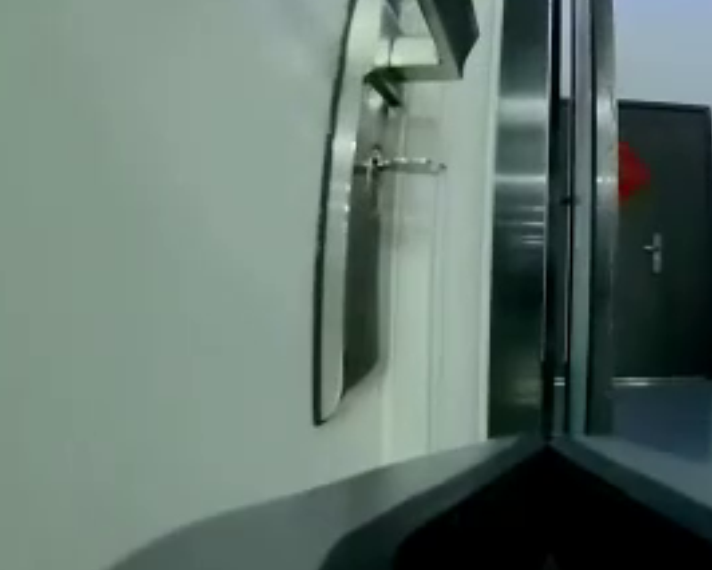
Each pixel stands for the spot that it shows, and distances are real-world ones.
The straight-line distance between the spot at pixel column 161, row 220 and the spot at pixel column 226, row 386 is 0.071 m.
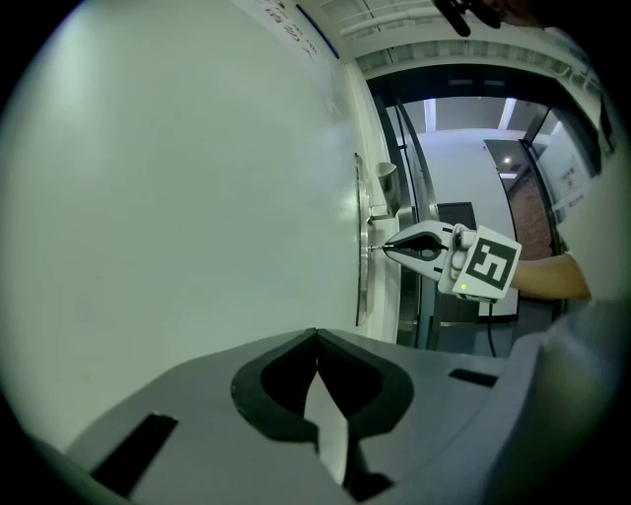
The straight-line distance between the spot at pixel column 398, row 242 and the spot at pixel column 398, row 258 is 0.028 m.
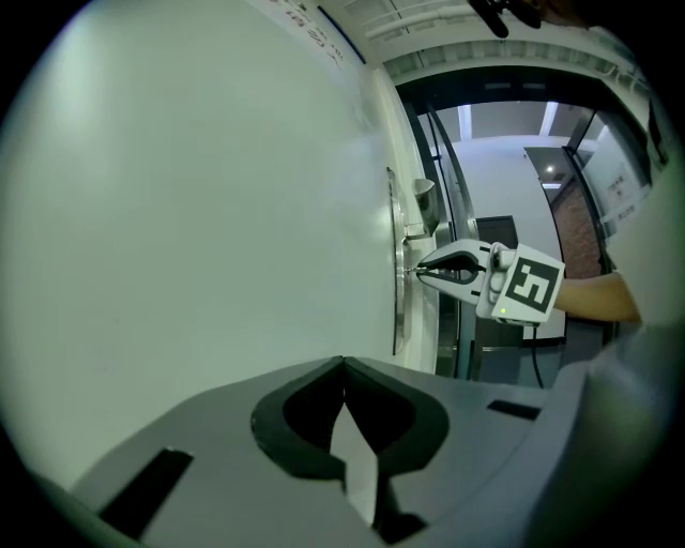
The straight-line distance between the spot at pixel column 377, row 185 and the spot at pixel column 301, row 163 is 0.149 m.
